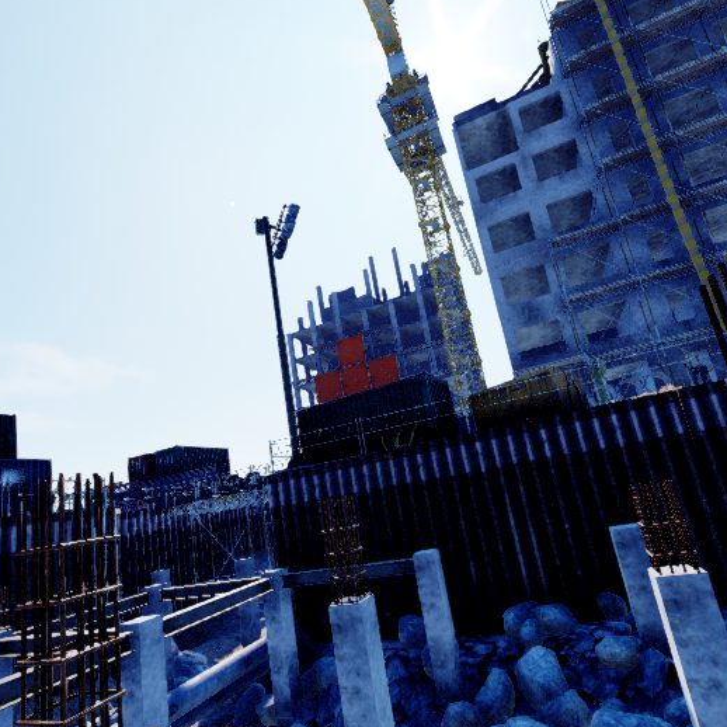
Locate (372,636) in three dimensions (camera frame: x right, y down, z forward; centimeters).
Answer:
(16, 468, 734)

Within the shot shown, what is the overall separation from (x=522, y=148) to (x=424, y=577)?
103 ft

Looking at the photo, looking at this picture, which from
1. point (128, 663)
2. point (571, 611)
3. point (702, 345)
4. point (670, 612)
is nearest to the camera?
point (670, 612)

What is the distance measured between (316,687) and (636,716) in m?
8.95

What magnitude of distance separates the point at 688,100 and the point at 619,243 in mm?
11132

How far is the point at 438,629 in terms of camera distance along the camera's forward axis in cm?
1125

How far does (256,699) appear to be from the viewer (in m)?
13.9

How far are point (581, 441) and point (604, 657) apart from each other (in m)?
5.65

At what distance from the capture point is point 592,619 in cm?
1199

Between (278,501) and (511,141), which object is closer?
(278,501)

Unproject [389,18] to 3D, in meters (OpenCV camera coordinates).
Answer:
(2.83, -36.13, 50.24)

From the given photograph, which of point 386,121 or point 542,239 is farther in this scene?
point 386,121

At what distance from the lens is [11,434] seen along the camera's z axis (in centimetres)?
2143

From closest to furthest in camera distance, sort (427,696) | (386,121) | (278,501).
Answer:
(427,696) < (278,501) < (386,121)

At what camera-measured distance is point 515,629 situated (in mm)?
11915

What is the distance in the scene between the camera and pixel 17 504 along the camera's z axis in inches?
727

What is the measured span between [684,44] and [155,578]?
151ft

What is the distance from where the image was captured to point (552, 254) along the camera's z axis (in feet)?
99.8

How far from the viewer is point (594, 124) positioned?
3127cm

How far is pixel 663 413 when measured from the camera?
1261 cm

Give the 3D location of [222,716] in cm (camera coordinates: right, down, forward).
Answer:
(-464, 1170, 1408)

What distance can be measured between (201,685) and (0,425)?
16.5m

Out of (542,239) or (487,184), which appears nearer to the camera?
(542,239)
